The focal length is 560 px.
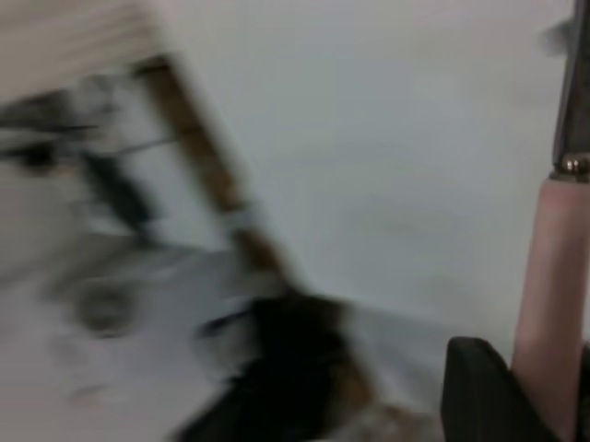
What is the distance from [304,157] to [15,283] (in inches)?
81.72

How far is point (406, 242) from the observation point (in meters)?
0.59

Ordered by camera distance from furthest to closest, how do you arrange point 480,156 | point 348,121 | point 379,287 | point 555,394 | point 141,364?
1. point 141,364
2. point 379,287
3. point 348,121
4. point 480,156
5. point 555,394

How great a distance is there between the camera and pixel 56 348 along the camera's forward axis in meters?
2.32

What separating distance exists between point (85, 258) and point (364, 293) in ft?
6.39

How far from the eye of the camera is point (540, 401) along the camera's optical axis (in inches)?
4.53

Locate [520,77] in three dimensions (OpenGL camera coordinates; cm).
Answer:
(16.0, 10.3, -39.2)

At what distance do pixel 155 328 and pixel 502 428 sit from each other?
242.7 centimetres

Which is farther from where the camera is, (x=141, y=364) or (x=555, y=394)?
(x=141, y=364)

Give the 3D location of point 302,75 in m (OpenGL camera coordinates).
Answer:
(0.013, 0.155, -0.577)

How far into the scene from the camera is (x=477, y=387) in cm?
10.1

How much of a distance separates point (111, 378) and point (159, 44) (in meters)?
1.86

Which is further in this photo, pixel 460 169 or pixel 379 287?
pixel 379 287

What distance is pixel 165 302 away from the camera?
241.6cm

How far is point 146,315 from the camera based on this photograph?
7.866ft

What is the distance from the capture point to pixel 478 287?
0.54 meters

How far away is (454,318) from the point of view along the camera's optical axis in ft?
1.93
